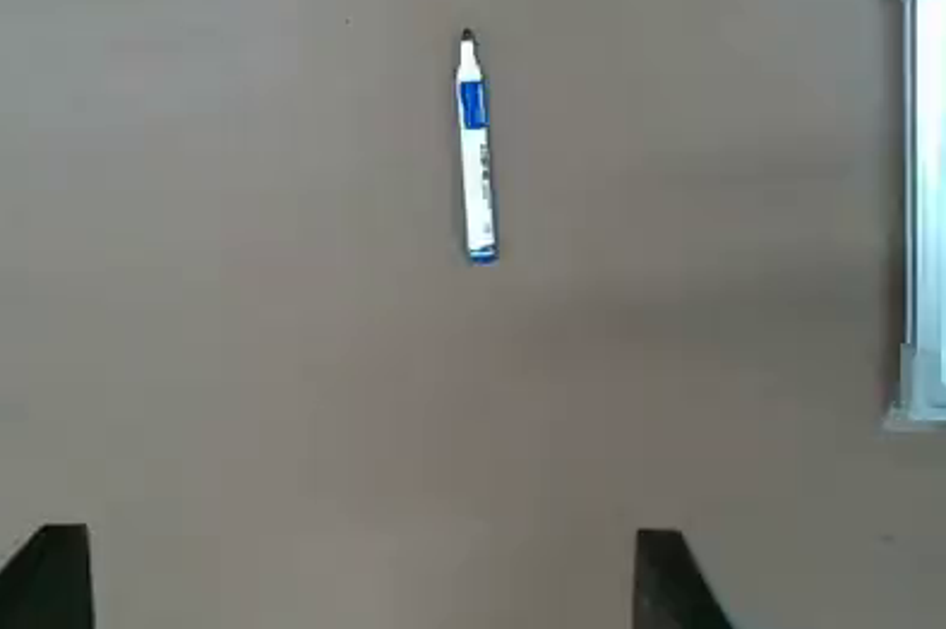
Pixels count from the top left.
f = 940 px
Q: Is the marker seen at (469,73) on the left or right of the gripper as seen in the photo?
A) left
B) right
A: B) right
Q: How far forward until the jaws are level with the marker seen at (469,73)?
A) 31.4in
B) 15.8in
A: B) 15.8in
